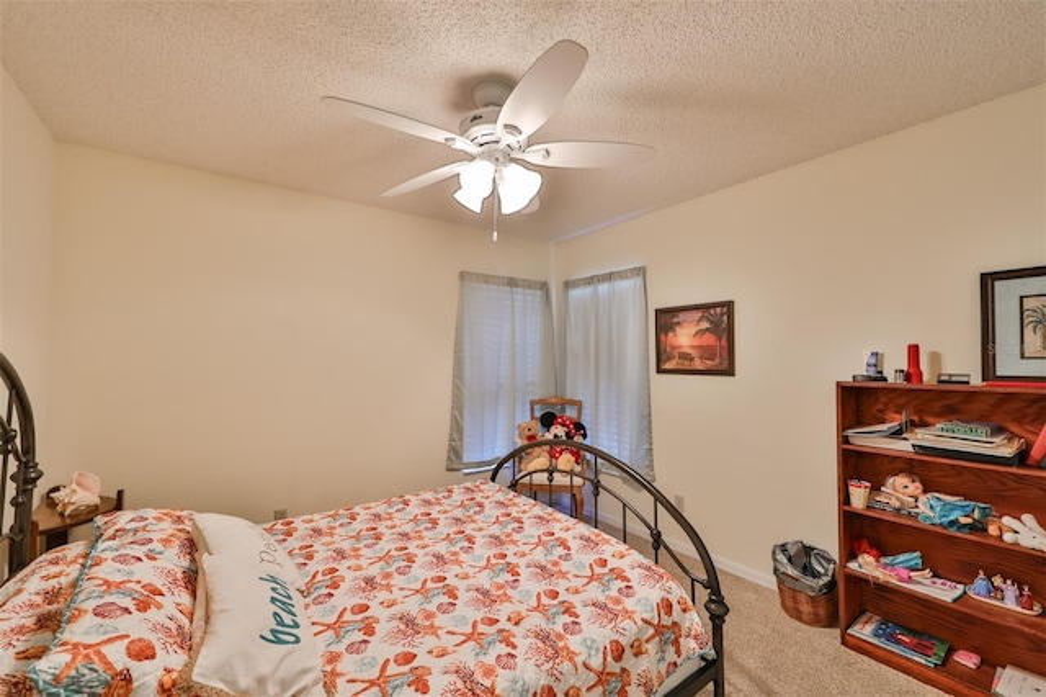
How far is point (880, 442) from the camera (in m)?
2.07
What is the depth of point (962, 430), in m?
1.84
